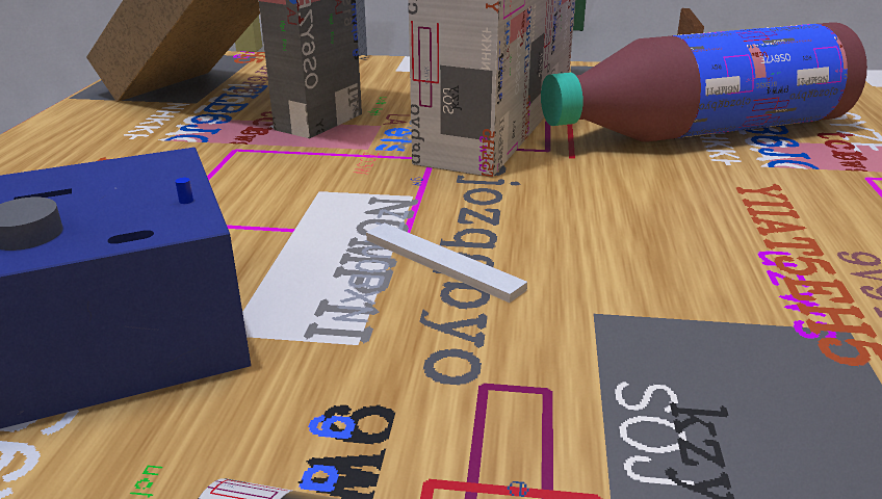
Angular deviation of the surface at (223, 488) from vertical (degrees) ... 69
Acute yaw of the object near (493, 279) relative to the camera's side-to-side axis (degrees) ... 41
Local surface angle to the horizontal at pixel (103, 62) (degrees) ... 90
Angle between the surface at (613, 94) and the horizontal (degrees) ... 72
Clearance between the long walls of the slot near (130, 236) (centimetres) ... 0.6
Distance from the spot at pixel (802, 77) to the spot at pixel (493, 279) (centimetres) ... 26.3
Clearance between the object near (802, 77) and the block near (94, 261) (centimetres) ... 20.9
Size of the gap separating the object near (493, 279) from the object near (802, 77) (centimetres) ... 13.4
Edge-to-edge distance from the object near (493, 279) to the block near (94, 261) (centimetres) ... 6.9
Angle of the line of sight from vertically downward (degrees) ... 61
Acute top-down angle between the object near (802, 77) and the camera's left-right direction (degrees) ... 17
